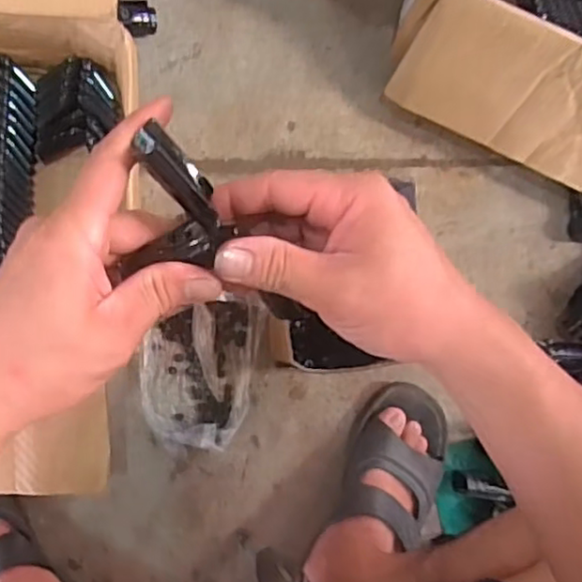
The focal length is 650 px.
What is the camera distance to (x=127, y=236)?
322 millimetres

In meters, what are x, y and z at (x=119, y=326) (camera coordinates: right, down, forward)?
(-0.080, 0.016, 0.288)

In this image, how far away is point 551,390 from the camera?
0.323 meters

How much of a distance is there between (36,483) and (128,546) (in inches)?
7.04

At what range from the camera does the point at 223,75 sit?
0.760 metres

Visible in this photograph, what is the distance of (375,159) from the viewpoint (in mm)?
794

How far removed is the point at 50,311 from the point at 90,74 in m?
0.503

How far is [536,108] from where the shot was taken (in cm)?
75.3

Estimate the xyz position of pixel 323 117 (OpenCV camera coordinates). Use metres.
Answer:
(0.032, -0.201, 0.783)

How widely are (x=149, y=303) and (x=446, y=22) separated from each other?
539 millimetres

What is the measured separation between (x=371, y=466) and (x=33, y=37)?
573 millimetres

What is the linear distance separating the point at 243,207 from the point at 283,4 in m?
0.536

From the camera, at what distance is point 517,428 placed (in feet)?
1.085

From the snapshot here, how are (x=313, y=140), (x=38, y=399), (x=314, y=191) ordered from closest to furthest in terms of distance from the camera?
1. (x=38, y=399)
2. (x=314, y=191)
3. (x=313, y=140)

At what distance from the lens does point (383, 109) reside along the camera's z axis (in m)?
0.808

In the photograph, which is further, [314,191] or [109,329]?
[314,191]

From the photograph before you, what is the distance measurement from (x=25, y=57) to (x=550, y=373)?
23.89 inches

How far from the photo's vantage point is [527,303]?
823 mm

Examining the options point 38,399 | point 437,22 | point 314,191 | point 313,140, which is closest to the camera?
point 38,399

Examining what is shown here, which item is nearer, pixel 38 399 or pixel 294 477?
pixel 38 399

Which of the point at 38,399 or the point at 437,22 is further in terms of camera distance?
the point at 437,22

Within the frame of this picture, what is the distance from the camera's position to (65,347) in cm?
27.1

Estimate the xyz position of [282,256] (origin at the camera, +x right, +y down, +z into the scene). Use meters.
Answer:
(-0.006, -0.016, 0.317)
